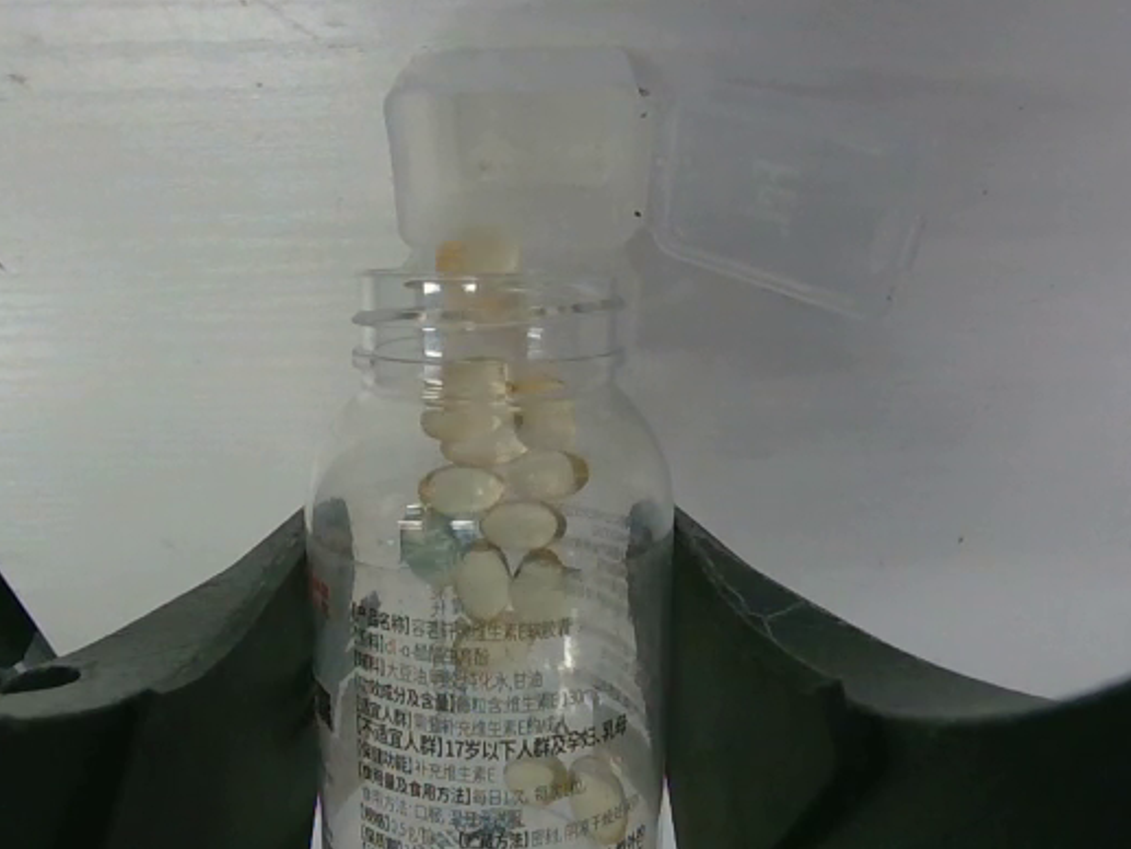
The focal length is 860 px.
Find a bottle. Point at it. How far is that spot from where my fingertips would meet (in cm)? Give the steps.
Where the fingertips would meet: at (494, 515), depth: about 14.9 cm
Bottle: at (488, 513), depth: about 10.2 cm
Ahead = object depth - fingertip depth = 10.2 - 14.9 = -4.7 cm
Right of the fingertips: about 0.0 cm
Down from the fingertips: about -0.6 cm
Distance = sqrt(ahead^2 + right^2 + down^2) = sqrt((-4.7)^2 + 0.0^2 + (-0.6)^2) = 4.7 cm
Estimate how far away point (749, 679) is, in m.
0.084
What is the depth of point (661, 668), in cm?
11.7
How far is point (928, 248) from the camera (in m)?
0.159
